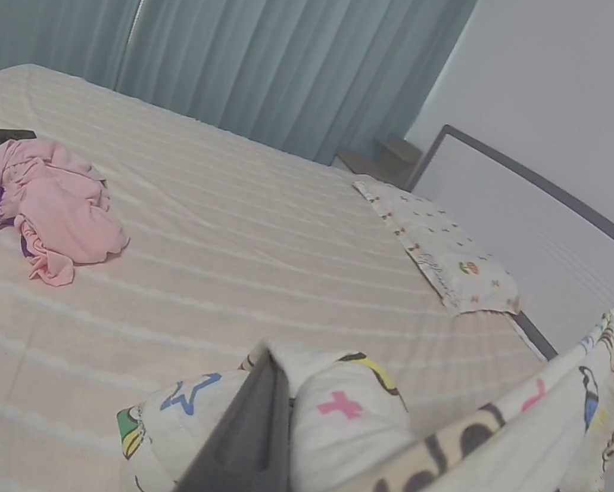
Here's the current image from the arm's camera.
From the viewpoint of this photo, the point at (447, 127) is 1451mm away.
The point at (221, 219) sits 693mm from the camera.
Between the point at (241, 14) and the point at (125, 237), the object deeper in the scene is the point at (241, 14).
